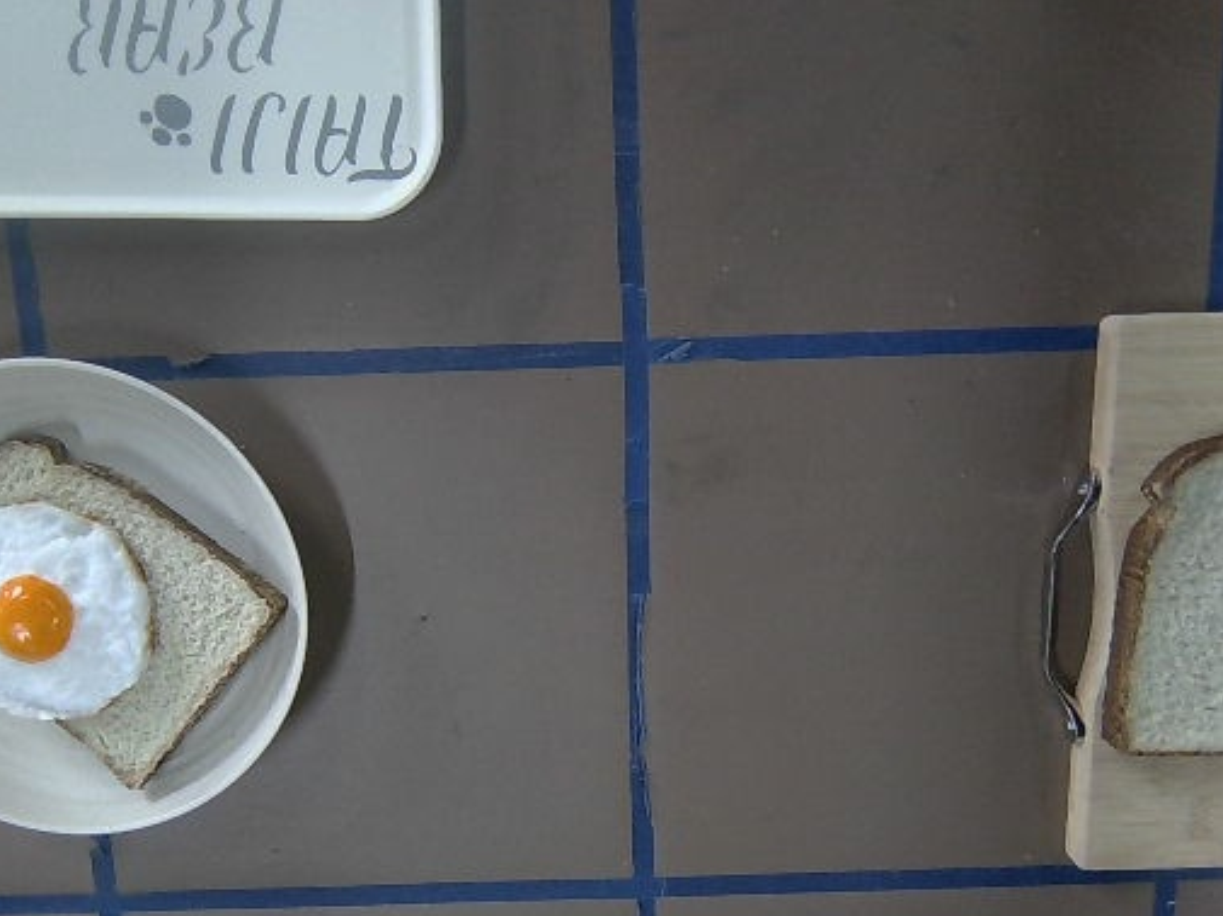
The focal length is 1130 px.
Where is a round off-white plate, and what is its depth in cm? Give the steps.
Location: (18, 769)
Endpoints: (72, 362), (72, 832)
Size in the image = 832 − 362 = 470 px
Real size ≈ 19.8 cm
Distance from the camera = focal length × real size / size in the image = 1130 × 19.8 / 470 = 47.6 cm
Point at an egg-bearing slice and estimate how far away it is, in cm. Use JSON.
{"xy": [35, 597], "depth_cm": 45.2}
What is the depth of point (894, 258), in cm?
45.1
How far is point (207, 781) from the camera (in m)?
0.478
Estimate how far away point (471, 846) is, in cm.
50.7
